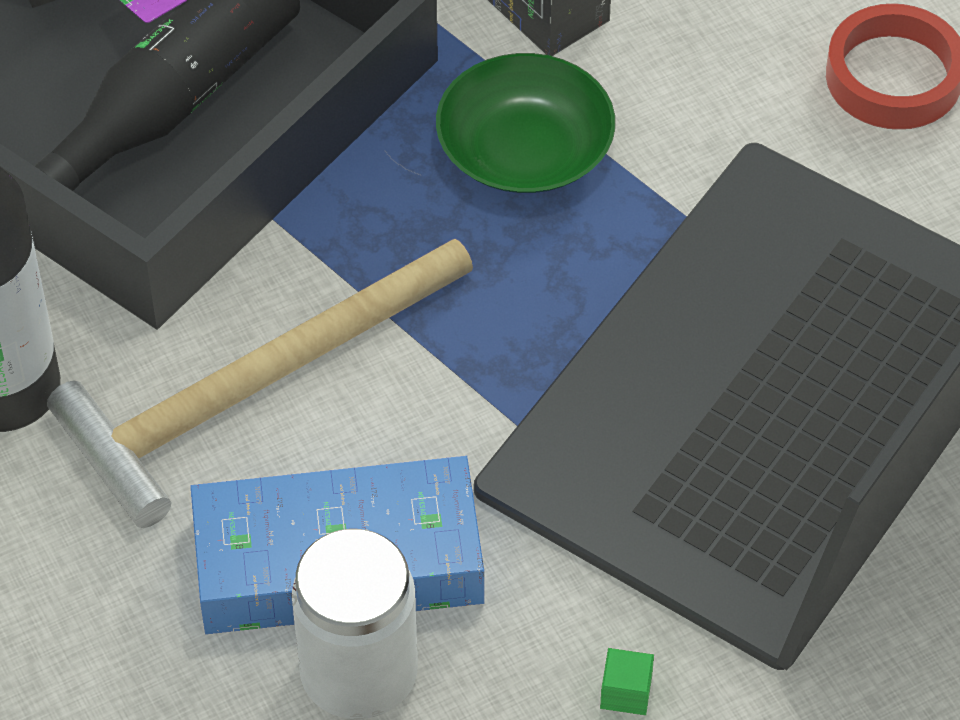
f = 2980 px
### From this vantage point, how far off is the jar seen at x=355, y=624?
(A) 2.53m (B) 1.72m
B

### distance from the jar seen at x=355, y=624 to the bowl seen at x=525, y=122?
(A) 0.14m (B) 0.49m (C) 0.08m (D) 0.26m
B

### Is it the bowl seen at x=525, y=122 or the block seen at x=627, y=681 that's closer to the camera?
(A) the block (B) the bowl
A

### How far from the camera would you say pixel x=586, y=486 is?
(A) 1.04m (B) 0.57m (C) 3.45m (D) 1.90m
D

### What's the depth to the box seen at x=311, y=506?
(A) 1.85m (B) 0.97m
A

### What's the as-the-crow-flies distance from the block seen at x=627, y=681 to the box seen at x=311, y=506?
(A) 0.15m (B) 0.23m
B

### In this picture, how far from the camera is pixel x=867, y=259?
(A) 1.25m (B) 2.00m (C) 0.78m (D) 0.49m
B

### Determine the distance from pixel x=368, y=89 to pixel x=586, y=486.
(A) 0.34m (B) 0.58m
A

